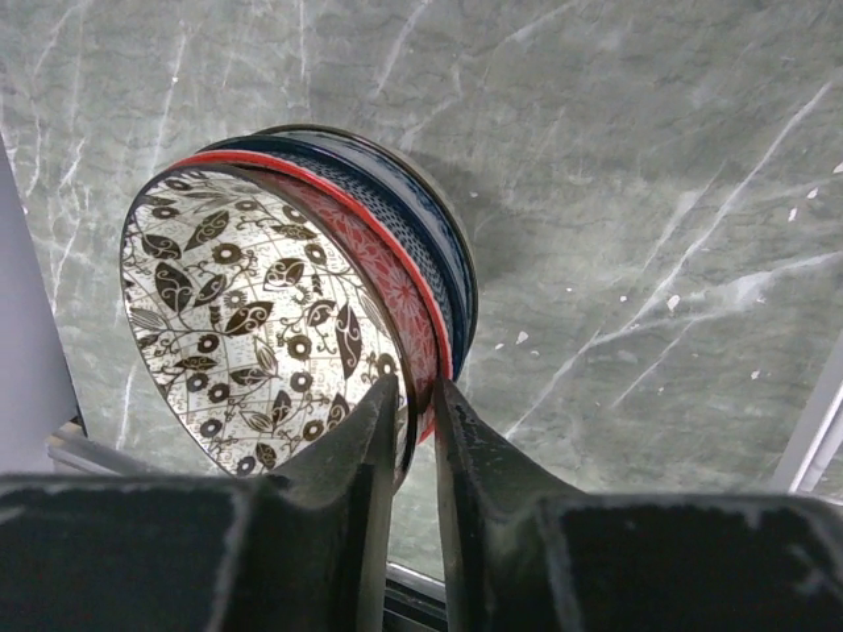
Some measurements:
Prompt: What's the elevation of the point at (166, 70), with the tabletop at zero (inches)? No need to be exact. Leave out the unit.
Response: 0

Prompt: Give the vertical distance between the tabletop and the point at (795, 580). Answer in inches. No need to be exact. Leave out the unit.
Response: 7

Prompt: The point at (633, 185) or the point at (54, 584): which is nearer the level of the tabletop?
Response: point at (633, 185)

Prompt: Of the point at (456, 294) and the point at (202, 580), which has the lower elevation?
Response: point at (456, 294)

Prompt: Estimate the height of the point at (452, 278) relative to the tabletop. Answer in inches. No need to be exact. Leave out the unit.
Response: 3

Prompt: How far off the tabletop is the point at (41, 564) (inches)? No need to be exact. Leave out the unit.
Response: 8

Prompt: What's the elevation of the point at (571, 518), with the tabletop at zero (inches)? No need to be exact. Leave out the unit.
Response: 7

